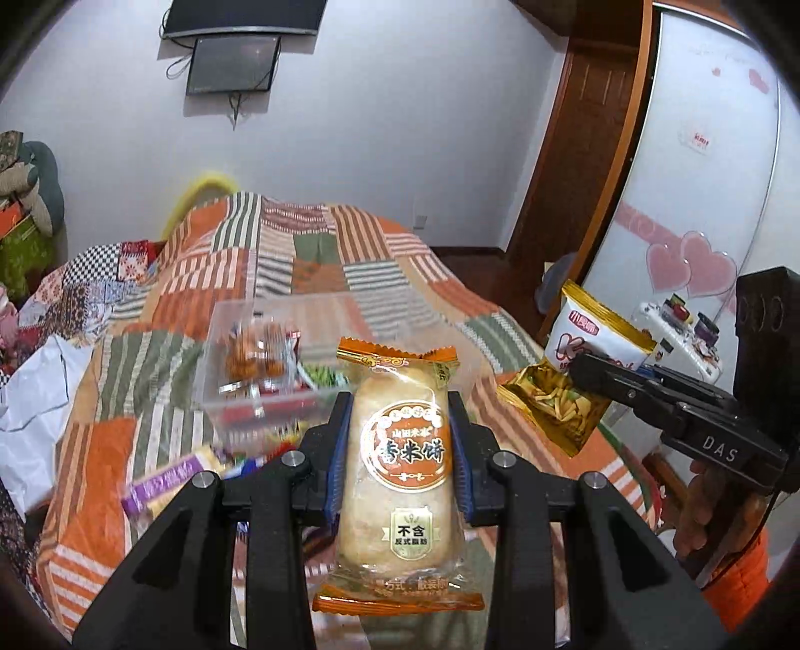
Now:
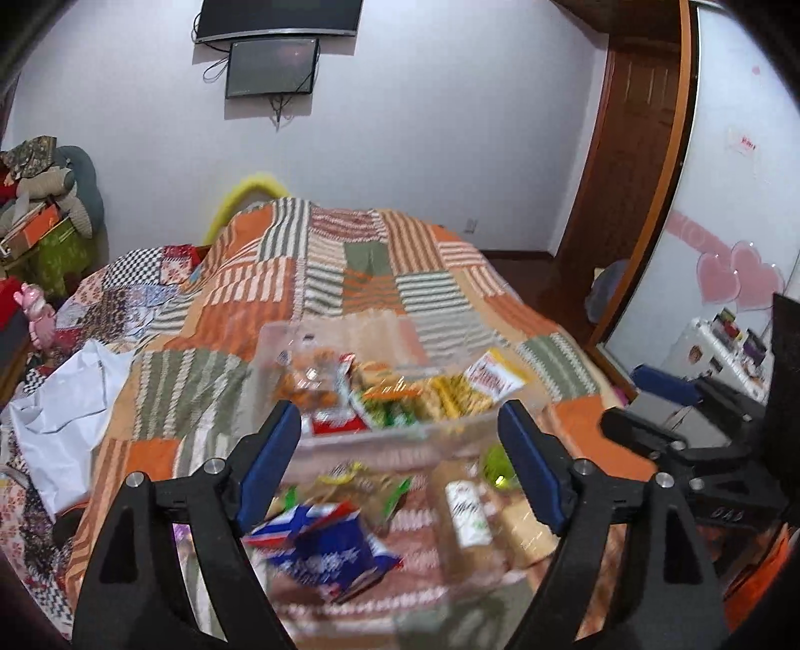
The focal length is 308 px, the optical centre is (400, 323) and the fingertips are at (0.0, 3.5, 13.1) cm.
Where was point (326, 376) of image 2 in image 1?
[273, 346]
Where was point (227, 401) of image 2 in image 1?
[182, 378]
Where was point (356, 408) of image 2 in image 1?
[302, 376]
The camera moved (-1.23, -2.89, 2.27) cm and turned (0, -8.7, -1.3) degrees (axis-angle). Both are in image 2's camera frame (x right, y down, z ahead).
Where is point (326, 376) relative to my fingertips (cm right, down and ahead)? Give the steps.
In image 1: (273, 346)
Lens distortion: small
Corrected for the turn = (273, 346) rotated by (0, 8.7, 1.3) degrees = (324, 343)
Disparity in y = 343 − 376 = -33 px
Pixels from centre = 343 − 323 = 20 px
Depth = (focal length × move down − pixels from centre × move ahead) ÷ disparity = (308 × (-2.89) − 20 × 2.27) ÷ (-33) = (-890.12 − 45.4) ÷ (-33) = -935.52 ÷ (-33) = 28.3 cm
Right of the camera ≈ -7.0 cm
Down from the camera ≈ 5.1 cm
From the fingertips = (right, down, depth) − fingertips = (-7.0, 5.1, 28.3) − (0.0, 3.5, 13.1) = (-7.0, 1.6, 15.2) cm
Would the fingertips close on that exact spot? no
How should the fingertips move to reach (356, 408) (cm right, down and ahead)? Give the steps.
In image 1: (302, 376)
Lens distortion: small
Corrected for the turn = (302, 376) rotated by (0, 8.7, 1.3) degrees = (350, 372)
Disparity in y = 372 − 408 = -36 px
Pixels from centre = 372 − 323 = 49 px
Depth = (focal length × move down − pixels from centre × move ahead) ÷ disparity = (308 × (-2.89) − 49 × 2.27) ÷ (-36) = (-890.12 − 111.23) ÷ (-36) = -1001.35 ÷ (-36) = 27.8 cm
Right of the camera ≈ -4.1 cm
Down from the camera ≈ 8.0 cm
From the fingertips = (right, down, depth) − fingertips = (-4.1, 8.0, 27.8) − (0.0, 3.5, 13.1) = (-4.1, 4.5, 14.7) cm
Would the fingertips close on that exact spot? no
